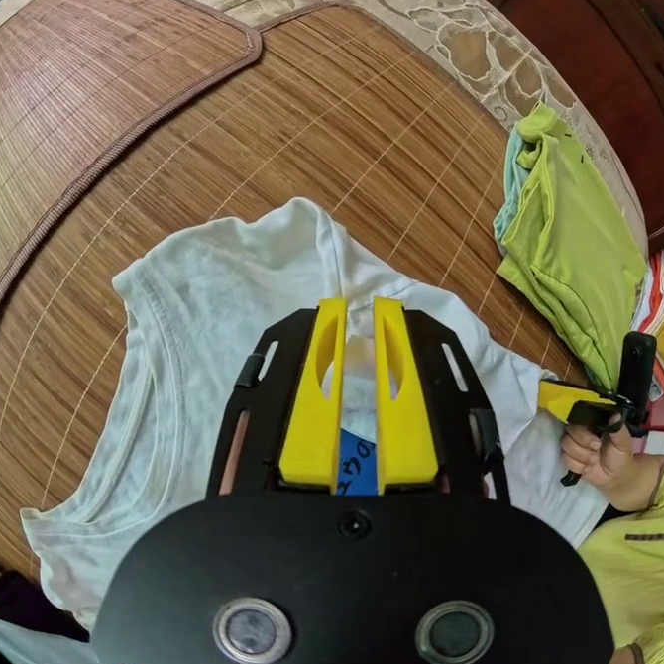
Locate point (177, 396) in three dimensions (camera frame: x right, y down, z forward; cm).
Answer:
(-12.0, 5.1, 19.7)

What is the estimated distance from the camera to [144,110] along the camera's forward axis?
18.3 centimetres

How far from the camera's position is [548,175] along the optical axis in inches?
9.91

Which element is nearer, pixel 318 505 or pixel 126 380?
pixel 318 505

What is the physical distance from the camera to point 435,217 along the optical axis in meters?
0.28

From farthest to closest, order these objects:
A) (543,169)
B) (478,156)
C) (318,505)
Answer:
(478,156), (543,169), (318,505)

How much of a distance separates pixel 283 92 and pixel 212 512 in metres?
0.34

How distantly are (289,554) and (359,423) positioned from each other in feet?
0.66

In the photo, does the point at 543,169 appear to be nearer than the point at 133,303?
No

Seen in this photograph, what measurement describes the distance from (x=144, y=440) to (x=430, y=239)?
331 mm

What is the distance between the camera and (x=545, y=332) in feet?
1.10

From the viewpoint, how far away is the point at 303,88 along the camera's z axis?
0.24 m

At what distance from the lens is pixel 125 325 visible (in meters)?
0.19

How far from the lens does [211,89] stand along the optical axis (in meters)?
0.21

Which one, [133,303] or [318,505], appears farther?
[133,303]

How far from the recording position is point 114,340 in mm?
186

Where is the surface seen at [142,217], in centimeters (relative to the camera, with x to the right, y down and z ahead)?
(-16.3, -9.2, 19.3)

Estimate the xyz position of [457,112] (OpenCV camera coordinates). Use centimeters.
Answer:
(18.0, -32.2, 30.3)

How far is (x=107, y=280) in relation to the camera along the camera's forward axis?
0.605 ft

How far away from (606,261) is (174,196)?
672 mm

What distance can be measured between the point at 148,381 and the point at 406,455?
0.20 metres

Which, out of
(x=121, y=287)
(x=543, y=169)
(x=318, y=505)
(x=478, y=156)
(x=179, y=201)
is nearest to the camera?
(x=318, y=505)

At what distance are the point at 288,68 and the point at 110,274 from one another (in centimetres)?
29.0
